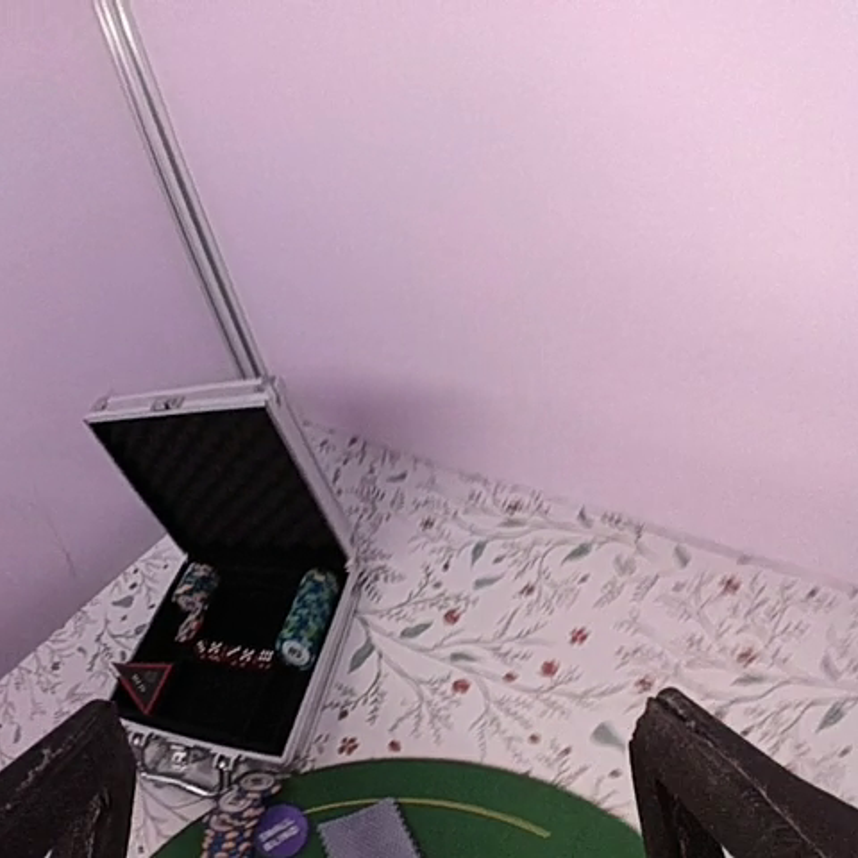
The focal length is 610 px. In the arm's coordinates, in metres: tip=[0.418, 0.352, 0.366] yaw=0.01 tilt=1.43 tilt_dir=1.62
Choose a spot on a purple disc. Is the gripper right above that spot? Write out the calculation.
Purple disc: at (283, 830)
Where the gripper would land: below the image
Offset right in the image ≈ -0.170 m
Offset up in the image ≈ 0.108 m
Image right, in the arm's axes = (cos(yaw), sin(yaw)) = (cos(0.01), sin(0.01)) = (1.000, 0.010)
Image up, in the arm's axes = (-sin(yaw), cos(yaw)) = (-0.010, 1.000)
Move = offset right × image right + offset up × image up = -0.170 × (1.000, 0.010) + 0.108 × (-0.010, 1.000) = (-0.171, 0.106) m
New position = tip + move = (0.418, 0.352) + (-0.171, 0.106) = (0.247, 0.458) m
Length of the move = √((-0.171)² + 0.106²) = 0.201 m
Lined up (within 0.02 m)? 0.201 ≥ 0.02, so no
